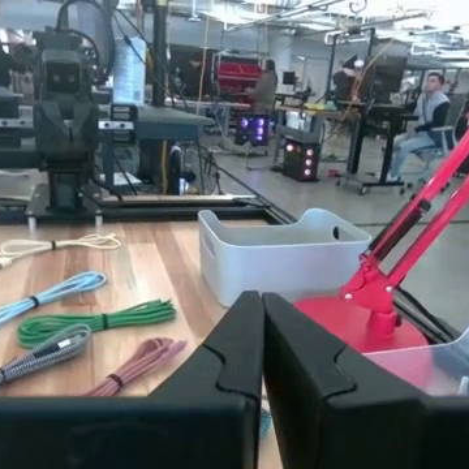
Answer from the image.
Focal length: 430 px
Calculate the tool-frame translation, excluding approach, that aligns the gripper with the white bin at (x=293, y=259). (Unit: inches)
Shift 2.7 inches right and 5.3 inches down.
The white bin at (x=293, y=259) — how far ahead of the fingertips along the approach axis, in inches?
That'd be 13.3 inches.
